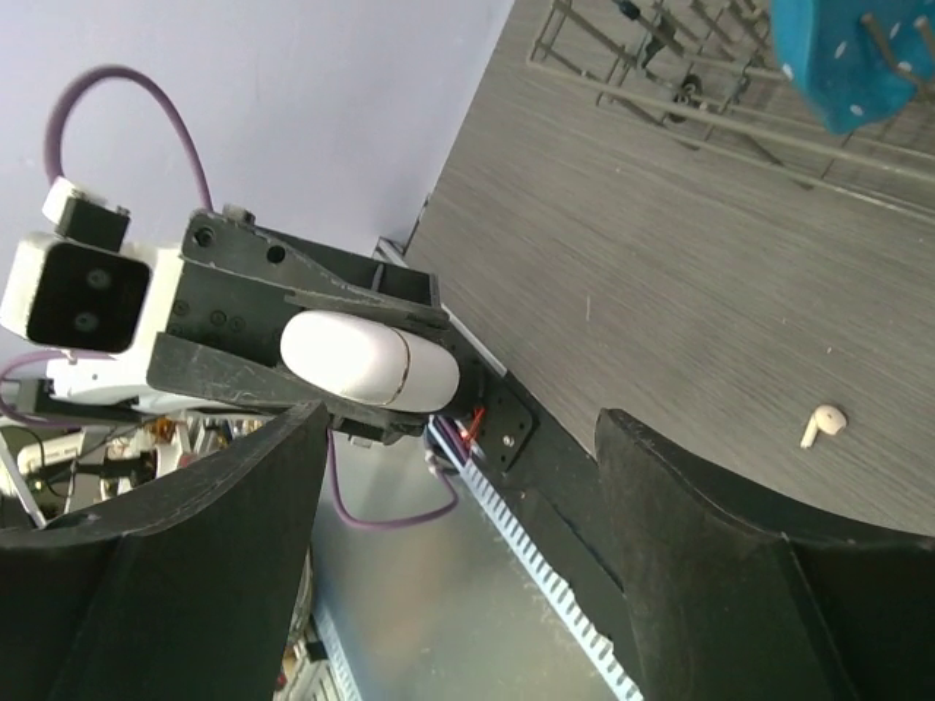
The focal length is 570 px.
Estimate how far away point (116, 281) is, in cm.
23.1
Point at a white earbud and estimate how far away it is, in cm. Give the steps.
Location: (829, 419)
Edge pixels: (805, 431), (842, 412)
Apparent size = √((842 − 805)² + (431 − 412)²) = 42 px
True size ≈ 2.4 cm
Depth = focal length × true size ÷ apparent size = 570 × 2.4 ÷ 42 = 32.6 cm
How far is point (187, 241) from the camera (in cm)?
21.9
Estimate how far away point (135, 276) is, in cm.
23.7
